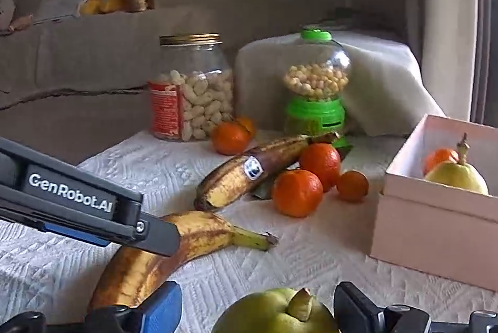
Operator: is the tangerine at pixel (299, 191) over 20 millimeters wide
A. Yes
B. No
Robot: A. Yes
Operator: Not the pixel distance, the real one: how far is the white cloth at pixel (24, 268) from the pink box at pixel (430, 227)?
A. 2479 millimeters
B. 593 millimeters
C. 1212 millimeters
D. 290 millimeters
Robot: D. 290 millimeters
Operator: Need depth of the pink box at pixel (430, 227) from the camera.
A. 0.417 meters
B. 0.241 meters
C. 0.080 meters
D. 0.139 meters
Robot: B. 0.241 meters
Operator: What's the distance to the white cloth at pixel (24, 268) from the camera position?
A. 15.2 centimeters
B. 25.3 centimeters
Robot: B. 25.3 centimeters
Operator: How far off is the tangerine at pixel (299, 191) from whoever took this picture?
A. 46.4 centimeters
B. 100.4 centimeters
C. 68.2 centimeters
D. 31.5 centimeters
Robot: D. 31.5 centimeters
